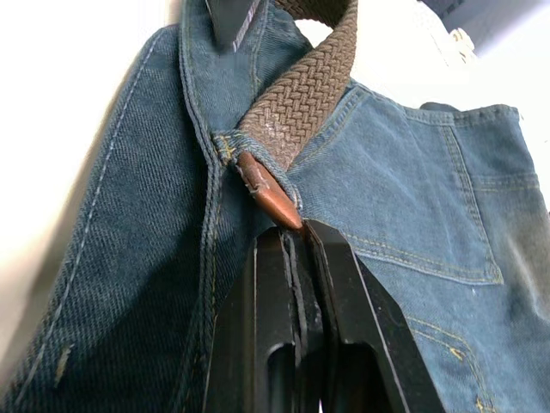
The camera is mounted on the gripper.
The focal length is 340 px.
The distance between the lens and point (204, 248) is 10.0 cm.
The camera's distance to point (271, 230) comes out to 8.5 cm.
Relative to the camera, point (414, 16) sits at a depth of 54.2 cm.
The camera sees point (406, 218) at a depth of 22.0 cm.
